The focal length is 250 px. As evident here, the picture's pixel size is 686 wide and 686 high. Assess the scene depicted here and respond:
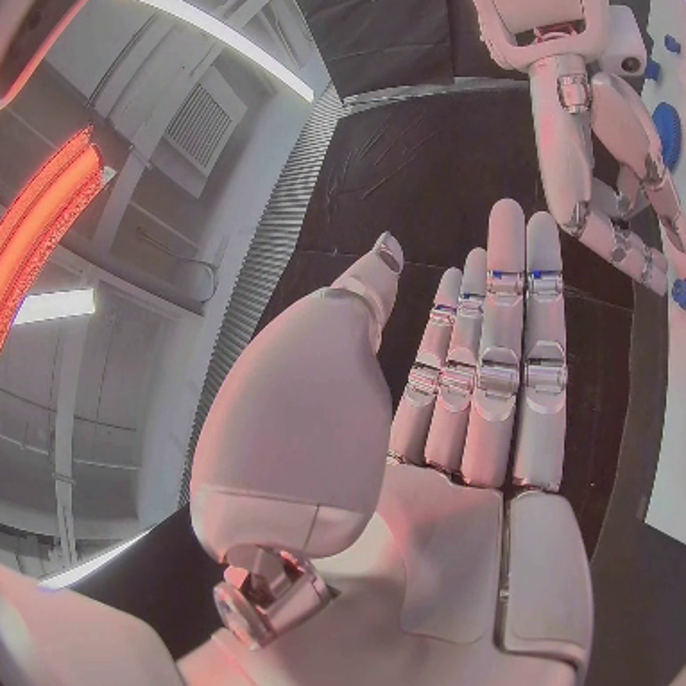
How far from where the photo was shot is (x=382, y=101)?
1.104 metres

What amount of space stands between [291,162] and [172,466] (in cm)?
186.6

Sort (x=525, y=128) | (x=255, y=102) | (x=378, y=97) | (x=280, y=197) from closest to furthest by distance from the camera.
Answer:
(x=525, y=128)
(x=378, y=97)
(x=280, y=197)
(x=255, y=102)

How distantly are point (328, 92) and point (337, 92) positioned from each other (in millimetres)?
483

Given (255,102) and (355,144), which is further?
(255,102)

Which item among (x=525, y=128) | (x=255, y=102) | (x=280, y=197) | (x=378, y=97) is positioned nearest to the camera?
(x=525, y=128)

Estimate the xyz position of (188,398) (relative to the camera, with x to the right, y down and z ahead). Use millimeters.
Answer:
(-1016, 299, 1430)

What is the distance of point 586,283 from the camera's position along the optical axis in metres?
0.460

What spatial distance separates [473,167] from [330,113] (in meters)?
1.142

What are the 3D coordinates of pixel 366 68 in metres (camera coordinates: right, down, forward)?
(0.085, -1.154, 0.956)

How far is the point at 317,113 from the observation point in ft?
4.848

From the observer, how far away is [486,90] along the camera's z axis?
2.431 ft

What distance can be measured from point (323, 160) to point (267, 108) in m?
1.245

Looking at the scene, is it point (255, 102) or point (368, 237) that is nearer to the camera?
point (368, 237)

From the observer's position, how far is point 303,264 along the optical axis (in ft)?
3.750

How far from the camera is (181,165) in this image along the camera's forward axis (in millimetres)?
1474

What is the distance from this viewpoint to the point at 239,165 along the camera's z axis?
172.7 centimetres

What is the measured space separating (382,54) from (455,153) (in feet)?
1.975

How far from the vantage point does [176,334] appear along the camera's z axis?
5.090 feet

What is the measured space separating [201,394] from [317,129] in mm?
1588

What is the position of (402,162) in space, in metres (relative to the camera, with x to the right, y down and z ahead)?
(0.247, -0.637, 0.926)

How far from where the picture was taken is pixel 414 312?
76.2 centimetres

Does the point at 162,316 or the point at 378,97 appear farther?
the point at 162,316
